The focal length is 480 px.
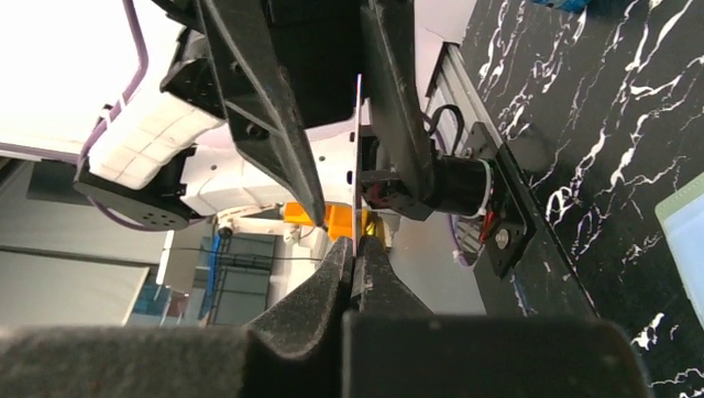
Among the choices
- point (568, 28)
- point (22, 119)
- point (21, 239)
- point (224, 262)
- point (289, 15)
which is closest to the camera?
point (289, 15)

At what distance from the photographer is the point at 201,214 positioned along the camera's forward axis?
0.53m

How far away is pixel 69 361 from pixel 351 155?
44.7 cm

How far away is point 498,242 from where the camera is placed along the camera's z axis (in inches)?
18.24

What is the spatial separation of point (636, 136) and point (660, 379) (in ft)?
0.50

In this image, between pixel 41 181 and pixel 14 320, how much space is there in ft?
9.19

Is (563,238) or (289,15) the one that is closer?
(289,15)

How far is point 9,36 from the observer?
711mm

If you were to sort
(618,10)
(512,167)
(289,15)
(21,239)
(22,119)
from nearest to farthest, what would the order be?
1. (289,15)
2. (618,10)
3. (512,167)
4. (22,119)
5. (21,239)

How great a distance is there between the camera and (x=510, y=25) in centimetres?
52.0

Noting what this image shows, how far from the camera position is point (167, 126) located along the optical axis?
39.5cm

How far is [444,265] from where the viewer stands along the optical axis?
61.5 centimetres

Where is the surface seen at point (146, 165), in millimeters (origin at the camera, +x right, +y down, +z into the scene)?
(-190, -31, 453)

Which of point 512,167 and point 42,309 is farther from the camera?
point 42,309

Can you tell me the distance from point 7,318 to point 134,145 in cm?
343.0

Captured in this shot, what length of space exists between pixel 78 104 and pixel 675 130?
2.674 ft

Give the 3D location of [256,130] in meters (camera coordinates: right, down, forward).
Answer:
(-0.041, -0.030, 0.207)

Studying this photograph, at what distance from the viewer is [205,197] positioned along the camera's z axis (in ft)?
1.66

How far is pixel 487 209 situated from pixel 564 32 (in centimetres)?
18.4

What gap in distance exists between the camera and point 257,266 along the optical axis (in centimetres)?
319.5

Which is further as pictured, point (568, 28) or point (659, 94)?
point (568, 28)

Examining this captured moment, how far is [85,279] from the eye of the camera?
3382 millimetres

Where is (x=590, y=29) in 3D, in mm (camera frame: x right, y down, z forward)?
(194, -139, 373)
